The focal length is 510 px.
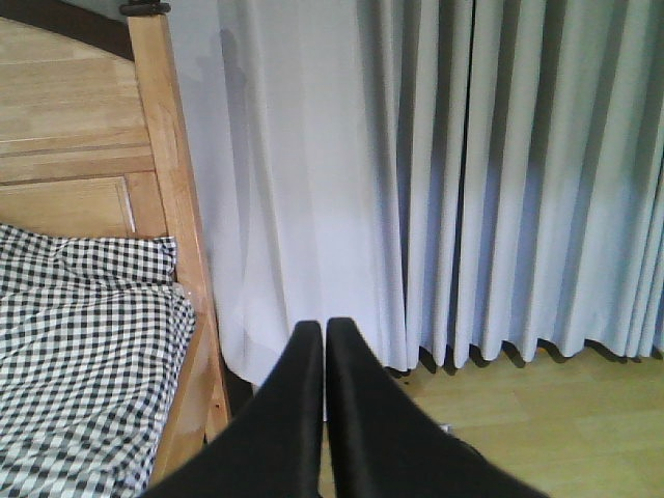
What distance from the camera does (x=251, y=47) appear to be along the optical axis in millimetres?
1032

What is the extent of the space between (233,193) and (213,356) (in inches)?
14.67

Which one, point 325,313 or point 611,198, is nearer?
point 325,313

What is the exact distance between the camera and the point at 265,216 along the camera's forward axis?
3.750 feet

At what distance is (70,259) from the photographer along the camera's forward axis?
1.008m

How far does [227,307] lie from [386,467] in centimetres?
116.8

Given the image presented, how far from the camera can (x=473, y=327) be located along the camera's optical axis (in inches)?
58.79

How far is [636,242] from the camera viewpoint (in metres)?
1.370

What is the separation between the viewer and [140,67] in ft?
3.079

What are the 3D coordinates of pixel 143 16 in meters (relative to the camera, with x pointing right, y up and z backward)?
(-0.310, 0.365, -0.901)

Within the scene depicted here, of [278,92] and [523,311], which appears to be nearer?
[278,92]

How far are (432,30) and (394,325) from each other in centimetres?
75.3

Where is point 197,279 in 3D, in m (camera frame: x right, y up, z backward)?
(-0.267, -0.115, -1.106)

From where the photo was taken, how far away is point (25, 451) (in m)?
0.599

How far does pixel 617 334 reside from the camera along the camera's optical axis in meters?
1.480

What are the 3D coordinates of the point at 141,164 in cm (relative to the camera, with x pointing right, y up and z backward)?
(-35.5, 12.1, -101.6)

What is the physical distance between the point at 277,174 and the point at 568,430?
0.958m

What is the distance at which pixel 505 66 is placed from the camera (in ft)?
4.062

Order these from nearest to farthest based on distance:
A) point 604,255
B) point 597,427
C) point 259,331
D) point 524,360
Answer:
point 259,331 < point 597,427 < point 604,255 < point 524,360

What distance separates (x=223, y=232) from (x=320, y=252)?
0.746 ft

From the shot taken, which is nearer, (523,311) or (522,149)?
(522,149)

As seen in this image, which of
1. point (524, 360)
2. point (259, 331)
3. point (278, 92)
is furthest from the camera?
point (524, 360)

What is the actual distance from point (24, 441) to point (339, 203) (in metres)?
0.749
